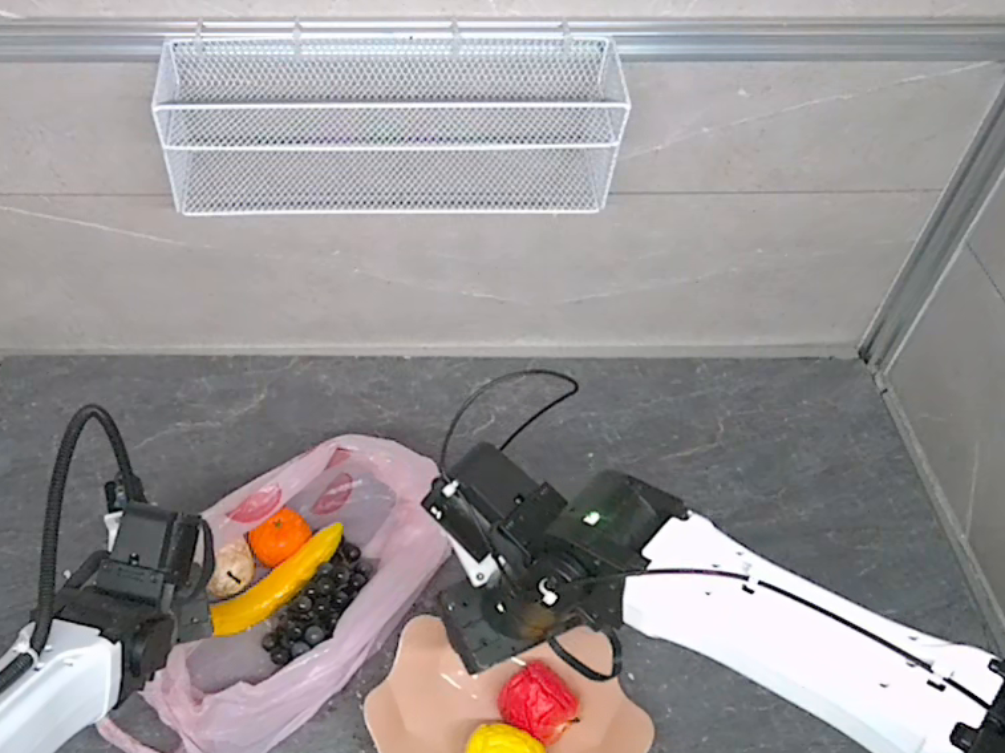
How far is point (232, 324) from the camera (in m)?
1.250
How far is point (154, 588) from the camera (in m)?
0.700
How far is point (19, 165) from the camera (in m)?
1.058
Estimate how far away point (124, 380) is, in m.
1.215
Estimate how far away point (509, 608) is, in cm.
67.3
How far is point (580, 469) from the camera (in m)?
1.115
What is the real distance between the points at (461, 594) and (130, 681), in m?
0.246
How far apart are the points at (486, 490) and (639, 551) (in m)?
0.114
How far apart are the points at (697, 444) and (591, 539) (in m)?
0.642
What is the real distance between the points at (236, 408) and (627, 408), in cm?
47.7
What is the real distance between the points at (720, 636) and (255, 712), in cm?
47.1
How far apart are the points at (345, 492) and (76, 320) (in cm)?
43.5
